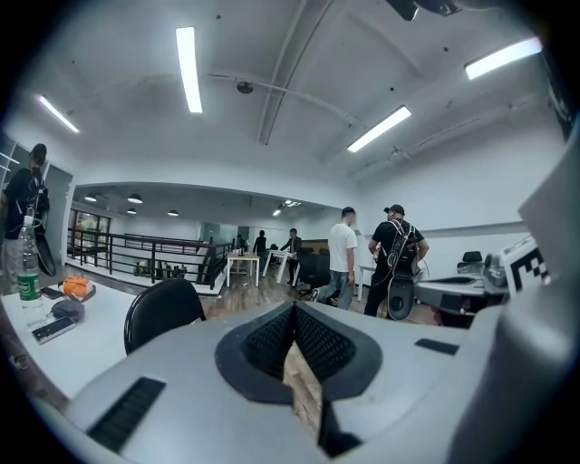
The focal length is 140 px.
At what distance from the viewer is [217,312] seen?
6.124 ft

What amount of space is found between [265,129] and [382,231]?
2.994 m

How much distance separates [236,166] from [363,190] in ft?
11.533

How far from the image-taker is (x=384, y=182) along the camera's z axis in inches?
120.37

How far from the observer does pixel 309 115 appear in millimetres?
2161

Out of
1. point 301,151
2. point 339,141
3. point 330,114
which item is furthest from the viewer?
point 301,151

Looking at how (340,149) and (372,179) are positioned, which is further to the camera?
(372,179)

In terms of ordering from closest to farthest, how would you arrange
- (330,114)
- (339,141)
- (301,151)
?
(330,114) < (339,141) < (301,151)

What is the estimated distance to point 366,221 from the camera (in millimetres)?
3660

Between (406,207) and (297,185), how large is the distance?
8.605 feet

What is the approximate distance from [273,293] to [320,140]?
3766 millimetres

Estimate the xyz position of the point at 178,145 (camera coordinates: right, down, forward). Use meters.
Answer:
(-2.669, -2.091, 2.331)

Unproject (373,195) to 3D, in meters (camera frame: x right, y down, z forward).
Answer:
(2.231, -1.086, 3.408)

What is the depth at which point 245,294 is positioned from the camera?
2.813 m

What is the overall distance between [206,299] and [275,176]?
3.038m

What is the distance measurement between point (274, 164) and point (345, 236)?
8.105 ft

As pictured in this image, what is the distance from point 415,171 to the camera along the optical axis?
2251 mm

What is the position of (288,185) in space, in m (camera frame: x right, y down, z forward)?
(-0.105, -1.192, 3.214)

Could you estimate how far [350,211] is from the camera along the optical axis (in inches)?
76.27

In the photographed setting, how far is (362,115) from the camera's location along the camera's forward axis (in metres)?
1.865

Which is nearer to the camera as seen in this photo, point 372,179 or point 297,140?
point 297,140

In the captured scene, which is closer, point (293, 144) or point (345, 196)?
point (293, 144)

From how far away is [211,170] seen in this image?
263.4 centimetres
